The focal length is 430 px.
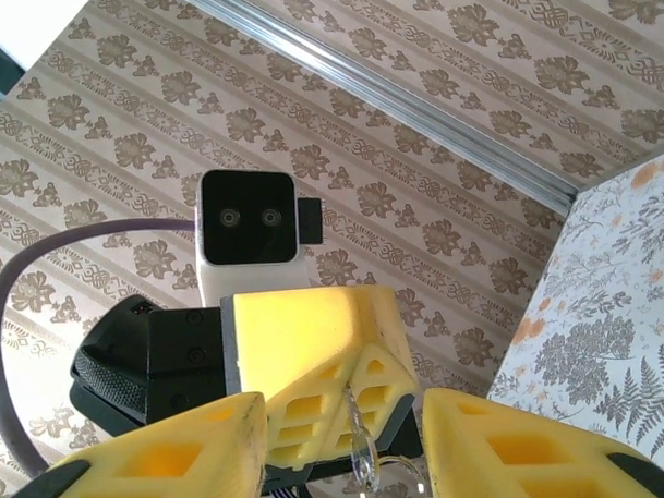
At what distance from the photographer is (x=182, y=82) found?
780 mm

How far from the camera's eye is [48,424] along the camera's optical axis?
2.163 feet

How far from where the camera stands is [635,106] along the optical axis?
1.778 ft

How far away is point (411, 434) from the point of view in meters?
0.162

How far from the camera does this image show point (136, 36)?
79.0 centimetres

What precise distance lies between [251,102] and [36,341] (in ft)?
1.762

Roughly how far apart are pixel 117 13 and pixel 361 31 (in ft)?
1.541

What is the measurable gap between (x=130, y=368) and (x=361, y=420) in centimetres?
15.2

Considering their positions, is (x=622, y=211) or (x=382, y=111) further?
(x=382, y=111)

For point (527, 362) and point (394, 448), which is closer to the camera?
point (394, 448)

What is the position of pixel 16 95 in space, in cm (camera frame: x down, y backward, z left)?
(-27.1, -75.3, 55.6)

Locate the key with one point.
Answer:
[364, 456]

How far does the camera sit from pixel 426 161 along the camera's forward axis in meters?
0.782

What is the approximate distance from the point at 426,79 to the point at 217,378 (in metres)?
0.678

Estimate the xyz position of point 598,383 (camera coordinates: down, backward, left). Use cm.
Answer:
(13.6, -42.3, -27.0)

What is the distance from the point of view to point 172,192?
74.2 cm

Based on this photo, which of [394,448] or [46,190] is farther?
[46,190]

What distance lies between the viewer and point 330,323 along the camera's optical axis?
102 millimetres
